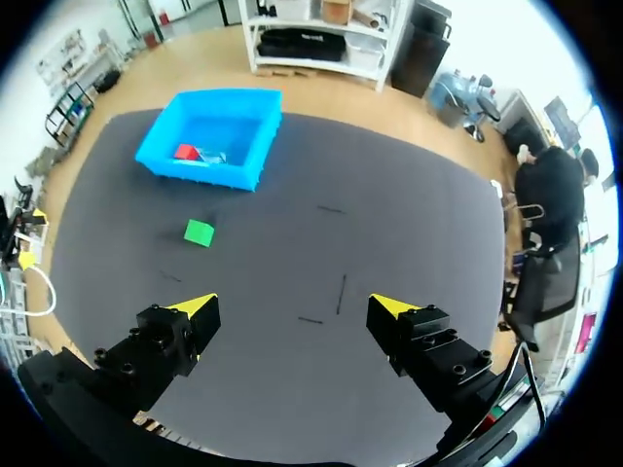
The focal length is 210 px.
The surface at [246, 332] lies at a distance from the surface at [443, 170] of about 45.0cm.
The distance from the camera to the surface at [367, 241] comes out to 29.0cm.
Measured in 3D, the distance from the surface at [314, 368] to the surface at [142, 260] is 32.8cm.
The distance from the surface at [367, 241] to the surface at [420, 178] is 16.4cm.
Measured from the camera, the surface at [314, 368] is 23.9cm away.
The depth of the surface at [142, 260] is 27.8cm.
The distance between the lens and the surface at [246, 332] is 25.4cm.
